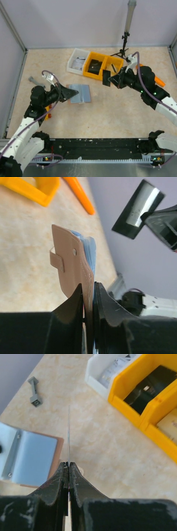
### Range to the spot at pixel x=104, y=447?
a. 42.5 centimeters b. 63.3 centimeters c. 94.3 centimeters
a

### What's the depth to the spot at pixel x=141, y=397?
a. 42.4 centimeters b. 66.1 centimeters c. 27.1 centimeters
a

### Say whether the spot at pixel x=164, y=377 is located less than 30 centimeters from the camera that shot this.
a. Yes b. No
b

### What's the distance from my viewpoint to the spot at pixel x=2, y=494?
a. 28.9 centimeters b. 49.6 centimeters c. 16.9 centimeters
b

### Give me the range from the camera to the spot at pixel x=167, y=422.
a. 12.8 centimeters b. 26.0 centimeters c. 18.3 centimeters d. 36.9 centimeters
d

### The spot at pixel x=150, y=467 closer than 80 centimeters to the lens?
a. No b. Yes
b

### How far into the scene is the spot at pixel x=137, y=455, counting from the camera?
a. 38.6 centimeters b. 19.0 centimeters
a

